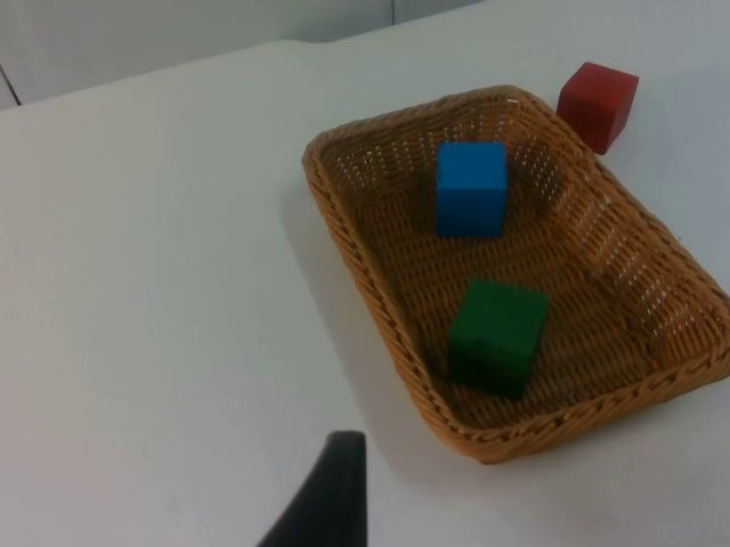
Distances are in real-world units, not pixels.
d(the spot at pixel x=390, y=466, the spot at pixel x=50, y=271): 0.31 m
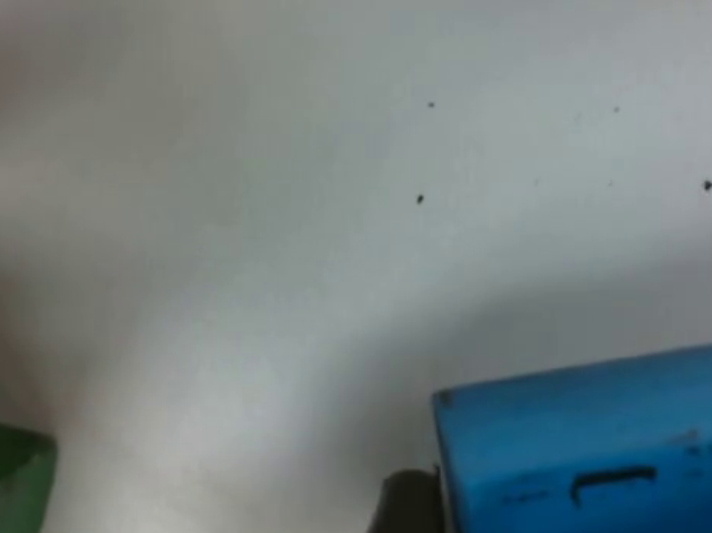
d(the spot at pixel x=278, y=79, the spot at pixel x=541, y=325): 0.05 m
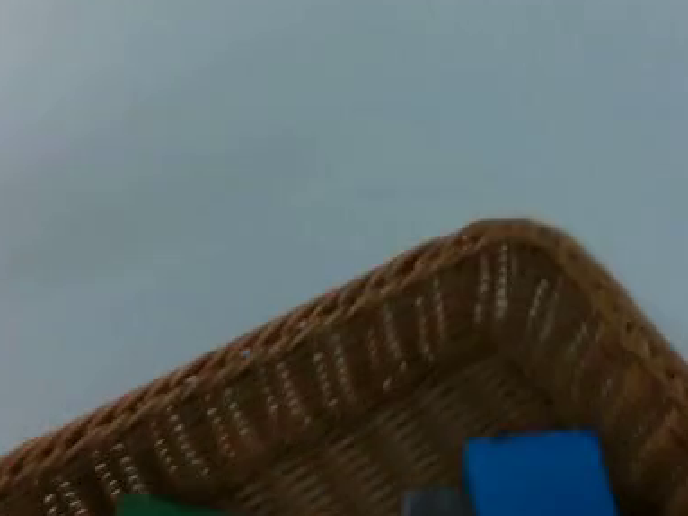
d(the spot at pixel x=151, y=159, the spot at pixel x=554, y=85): 0.22 m
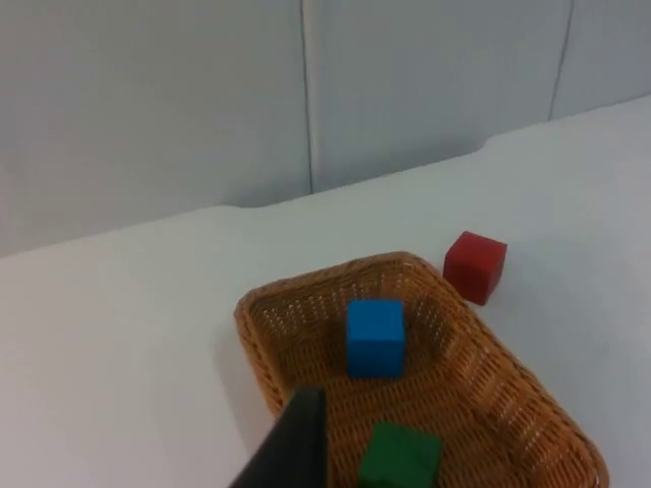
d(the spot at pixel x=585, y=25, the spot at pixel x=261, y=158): 0.51 m
